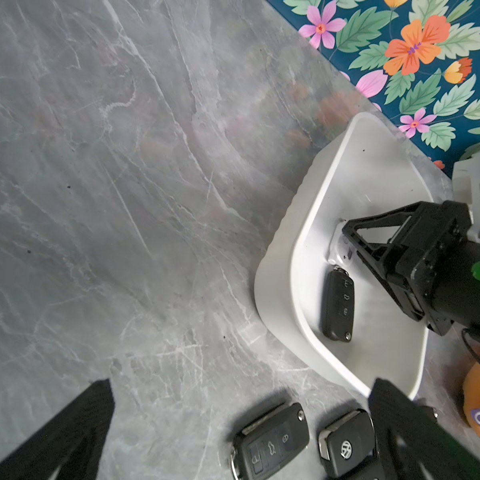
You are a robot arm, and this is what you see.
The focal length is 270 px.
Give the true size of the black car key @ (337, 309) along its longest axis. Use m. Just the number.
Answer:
0.07
